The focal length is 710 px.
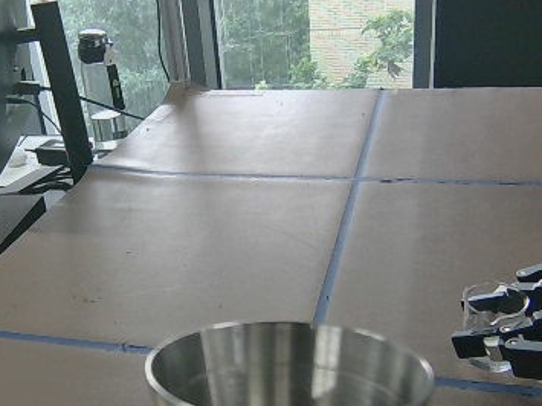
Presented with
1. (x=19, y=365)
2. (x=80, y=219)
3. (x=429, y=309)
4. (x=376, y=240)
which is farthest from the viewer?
(x=80, y=219)

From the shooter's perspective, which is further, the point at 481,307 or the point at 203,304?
the point at 203,304

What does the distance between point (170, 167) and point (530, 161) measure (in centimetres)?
50.2

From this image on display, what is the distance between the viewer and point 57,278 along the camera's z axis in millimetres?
780

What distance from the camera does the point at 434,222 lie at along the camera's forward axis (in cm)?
84.4

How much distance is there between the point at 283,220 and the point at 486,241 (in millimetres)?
235

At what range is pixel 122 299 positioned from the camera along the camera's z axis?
2.410 feet

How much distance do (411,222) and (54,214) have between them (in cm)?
46.0

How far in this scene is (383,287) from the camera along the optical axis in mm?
727

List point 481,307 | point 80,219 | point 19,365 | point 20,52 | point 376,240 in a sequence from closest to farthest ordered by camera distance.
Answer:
point 481,307 → point 19,365 → point 376,240 → point 80,219 → point 20,52

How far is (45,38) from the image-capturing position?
1.068 meters

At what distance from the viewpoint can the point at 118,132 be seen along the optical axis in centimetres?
130.9

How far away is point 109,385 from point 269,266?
236mm

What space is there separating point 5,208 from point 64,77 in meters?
0.226

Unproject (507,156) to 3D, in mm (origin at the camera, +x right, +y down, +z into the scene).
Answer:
(324, -63, 1002)

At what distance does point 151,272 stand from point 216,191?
215mm

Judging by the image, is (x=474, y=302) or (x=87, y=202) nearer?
(x=474, y=302)

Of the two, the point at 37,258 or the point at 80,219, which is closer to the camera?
the point at 37,258

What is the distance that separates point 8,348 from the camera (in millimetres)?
667

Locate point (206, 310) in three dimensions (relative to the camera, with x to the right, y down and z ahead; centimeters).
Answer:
(-6.5, 10.9, 70.8)

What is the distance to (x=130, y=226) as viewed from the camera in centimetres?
88.6

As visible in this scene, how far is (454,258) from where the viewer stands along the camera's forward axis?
0.768 m

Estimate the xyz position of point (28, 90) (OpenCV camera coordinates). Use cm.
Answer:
(-38.5, -17.8, 111.4)
